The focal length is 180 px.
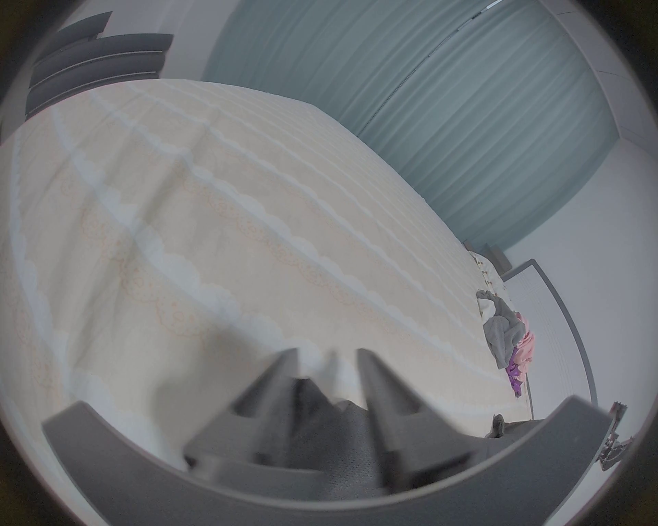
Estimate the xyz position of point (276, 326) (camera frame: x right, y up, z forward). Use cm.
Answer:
(-3.1, -3.8, 10.1)

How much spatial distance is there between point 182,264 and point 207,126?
0.664ft

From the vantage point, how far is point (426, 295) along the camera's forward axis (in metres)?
0.245

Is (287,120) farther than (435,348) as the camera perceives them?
Yes

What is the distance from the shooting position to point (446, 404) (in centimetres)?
14.3

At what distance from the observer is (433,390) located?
0.144 meters

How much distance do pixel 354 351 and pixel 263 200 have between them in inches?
5.83

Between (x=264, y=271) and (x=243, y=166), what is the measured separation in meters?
0.123

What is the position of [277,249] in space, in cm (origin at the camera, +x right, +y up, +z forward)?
(-3.8, 1.0, 13.3)

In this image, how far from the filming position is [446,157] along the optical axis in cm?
102.8

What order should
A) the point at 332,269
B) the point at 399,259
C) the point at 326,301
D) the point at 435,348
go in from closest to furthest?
the point at 326,301 < the point at 332,269 < the point at 435,348 < the point at 399,259

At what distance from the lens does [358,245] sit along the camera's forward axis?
0.204 m

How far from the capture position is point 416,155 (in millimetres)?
1090

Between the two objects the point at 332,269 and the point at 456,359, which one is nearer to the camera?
the point at 332,269

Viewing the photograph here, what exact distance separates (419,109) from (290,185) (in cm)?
135.1

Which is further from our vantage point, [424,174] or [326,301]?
[424,174]

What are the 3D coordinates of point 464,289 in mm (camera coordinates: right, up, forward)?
(385, -76, 423)

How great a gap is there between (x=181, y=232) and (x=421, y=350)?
9.37 inches

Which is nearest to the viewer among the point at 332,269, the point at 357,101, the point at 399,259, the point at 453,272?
the point at 332,269

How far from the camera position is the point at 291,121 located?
36.1cm

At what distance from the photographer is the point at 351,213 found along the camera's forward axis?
238mm

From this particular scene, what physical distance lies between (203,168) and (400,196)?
53.6cm

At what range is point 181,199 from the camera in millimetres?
102
